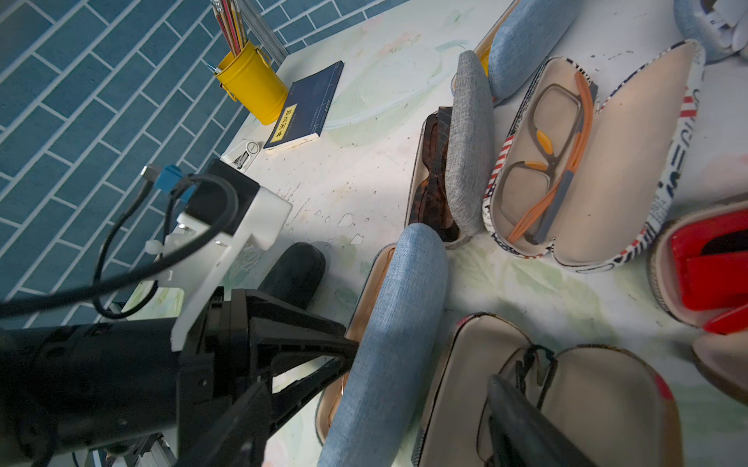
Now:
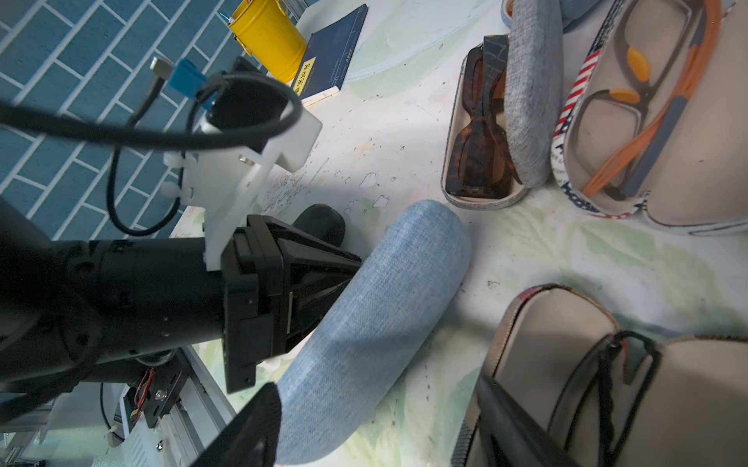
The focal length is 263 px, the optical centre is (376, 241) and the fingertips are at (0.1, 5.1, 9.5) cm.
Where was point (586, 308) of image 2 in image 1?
[508, 328]
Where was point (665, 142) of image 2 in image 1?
[561, 202]
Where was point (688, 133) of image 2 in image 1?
[578, 195]
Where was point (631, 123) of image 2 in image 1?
[544, 184]
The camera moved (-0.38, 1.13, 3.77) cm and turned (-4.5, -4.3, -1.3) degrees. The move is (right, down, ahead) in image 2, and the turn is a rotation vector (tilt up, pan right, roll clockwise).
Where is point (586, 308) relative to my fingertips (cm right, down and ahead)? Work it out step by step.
In image 1: (508, 328)
Lens distortion: small
With the camera's turn undone = (508, 328) rotated by (4.5, 4.3, 1.3) degrees = (528, 312)
Shift in x = 528 - 586 = -58 px
Pixels from centre = 528 - 376 = 152 px
Depth = (focal length * move right - pixels from centre * move ahead) / shift = (263 * (-0.38) - 152 * 3.77) / (-58) = (-99.94 - 573.04) / (-58) = -672.98 / (-58) = 11.6 cm
Right of the camera ≈ 9.3 cm
Down from the camera ≈ 2.7 cm
From the fingertips = (right, down, depth) - fingertips = (9.3, 2.7, 11.6) - (0.1, 5.1, 9.5) = (9.2, -2.4, 2.1) cm
Between the fingers? no
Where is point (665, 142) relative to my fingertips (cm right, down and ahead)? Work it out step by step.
In image 1: (561, 202)
Lens distortion: small
With the camera's turn undone = (561, 202) rotated by (4.5, 4.3, 1.3) degrees = (597, 182)
Shift in x = 597 - 665 = -68 px
Pixels from centre = 597 - 376 = 221 px
Depth = (focal length * move right - pixels from centre * move ahead) / shift = (263 * (-0.38) - 221 * 3.77) / (-68) = (-99.94 - 833.17) / (-68) = -933.11 / (-68) = 13.7 cm
Right of the camera ≈ 15.1 cm
Down from the camera ≈ -4.9 cm
From the fingertips = (right, down, depth) - fingertips = (15.1, -4.9, 13.7) - (0.1, 5.1, 9.5) = (15.0, -10.0, 4.2) cm
Between the fingers? no
